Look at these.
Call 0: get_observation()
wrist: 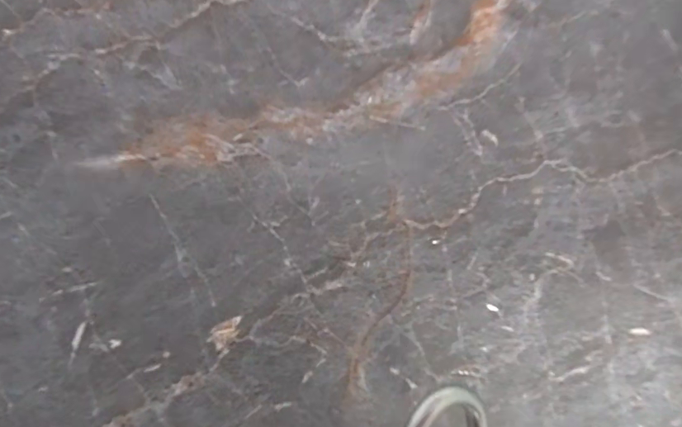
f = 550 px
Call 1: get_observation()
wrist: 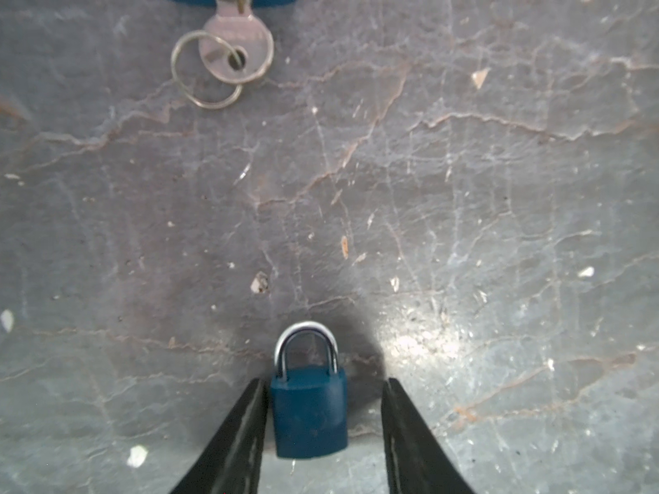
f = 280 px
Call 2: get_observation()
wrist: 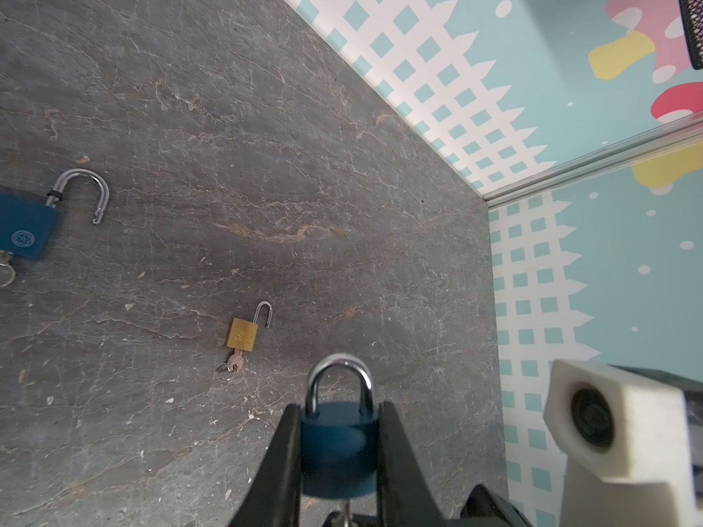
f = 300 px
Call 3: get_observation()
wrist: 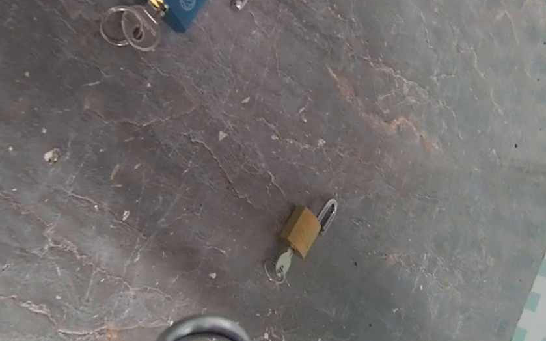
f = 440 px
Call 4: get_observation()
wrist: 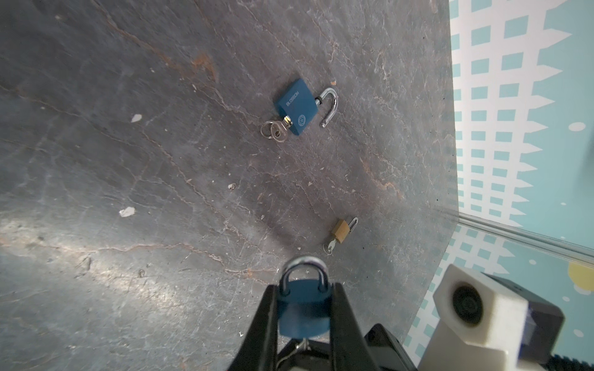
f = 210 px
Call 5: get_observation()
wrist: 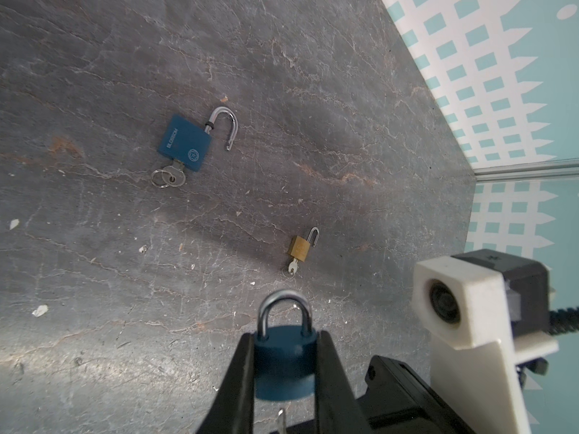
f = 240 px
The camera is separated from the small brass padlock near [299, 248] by 0.305 meters.
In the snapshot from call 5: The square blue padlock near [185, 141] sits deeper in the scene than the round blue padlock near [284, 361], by 0.128 meters.
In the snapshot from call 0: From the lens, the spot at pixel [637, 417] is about 0.127 meters away.
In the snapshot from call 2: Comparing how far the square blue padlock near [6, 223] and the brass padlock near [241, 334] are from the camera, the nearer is the square blue padlock.
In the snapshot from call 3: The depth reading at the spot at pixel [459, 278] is 0.537 meters.
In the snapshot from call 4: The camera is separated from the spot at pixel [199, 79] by 0.154 meters.
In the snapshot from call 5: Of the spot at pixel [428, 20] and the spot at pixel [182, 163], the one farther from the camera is the spot at pixel [428, 20].
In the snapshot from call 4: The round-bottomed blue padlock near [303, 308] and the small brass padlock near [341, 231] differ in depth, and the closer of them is the round-bottomed blue padlock.
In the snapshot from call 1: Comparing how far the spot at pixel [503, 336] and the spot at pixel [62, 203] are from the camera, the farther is the spot at pixel [503, 336].
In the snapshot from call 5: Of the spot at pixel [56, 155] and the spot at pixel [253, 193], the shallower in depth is the spot at pixel [56, 155].
